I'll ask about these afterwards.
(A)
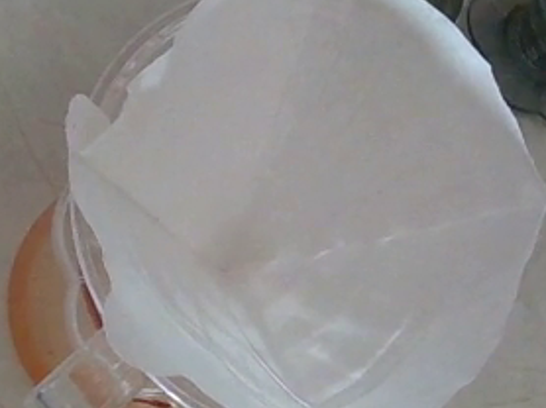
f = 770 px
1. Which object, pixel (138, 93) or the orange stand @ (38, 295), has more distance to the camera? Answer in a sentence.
The orange stand @ (38, 295) is farther.
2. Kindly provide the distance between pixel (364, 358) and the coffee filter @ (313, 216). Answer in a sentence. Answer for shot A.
The distance is about 4.0cm.
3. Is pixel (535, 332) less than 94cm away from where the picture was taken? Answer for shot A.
Yes
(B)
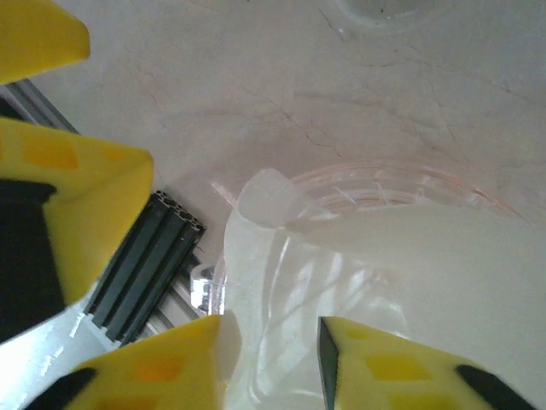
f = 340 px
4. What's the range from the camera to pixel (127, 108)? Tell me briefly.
Roughly 32.0cm.
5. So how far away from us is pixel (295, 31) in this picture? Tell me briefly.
25.8cm or so.
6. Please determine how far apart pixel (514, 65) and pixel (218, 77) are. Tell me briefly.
About 21.3cm.
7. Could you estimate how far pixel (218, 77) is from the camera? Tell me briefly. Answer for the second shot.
28.4cm from the camera.
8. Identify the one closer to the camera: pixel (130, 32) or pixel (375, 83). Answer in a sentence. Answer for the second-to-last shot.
Pretty sure it's pixel (375, 83).
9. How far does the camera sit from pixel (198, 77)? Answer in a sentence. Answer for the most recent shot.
Its depth is about 29.0cm.
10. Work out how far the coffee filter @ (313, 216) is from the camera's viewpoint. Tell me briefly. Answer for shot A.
Maybe 19.9cm.
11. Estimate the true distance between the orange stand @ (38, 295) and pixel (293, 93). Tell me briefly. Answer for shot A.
Straight line: 16.0cm.
